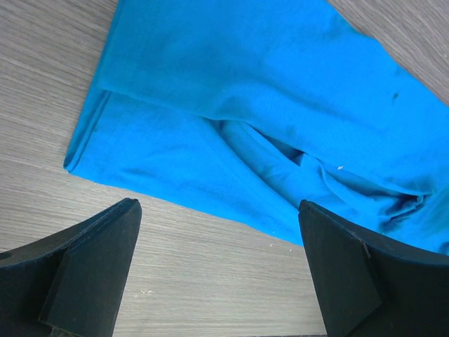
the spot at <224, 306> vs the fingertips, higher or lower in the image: lower
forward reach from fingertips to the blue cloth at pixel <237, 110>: 4 in
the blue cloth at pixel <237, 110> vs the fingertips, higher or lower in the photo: higher
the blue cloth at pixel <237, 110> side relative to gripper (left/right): right
